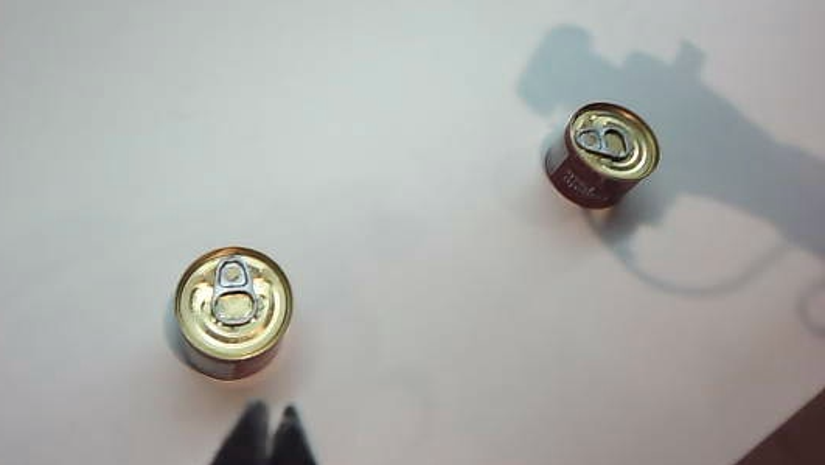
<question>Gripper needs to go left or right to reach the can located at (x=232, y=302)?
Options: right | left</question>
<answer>left</answer>
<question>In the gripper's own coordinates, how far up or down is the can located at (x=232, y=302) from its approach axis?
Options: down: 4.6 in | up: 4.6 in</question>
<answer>down: 4.6 in</answer>
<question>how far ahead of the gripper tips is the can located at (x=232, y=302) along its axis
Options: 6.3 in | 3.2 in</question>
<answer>6.3 in</answer>
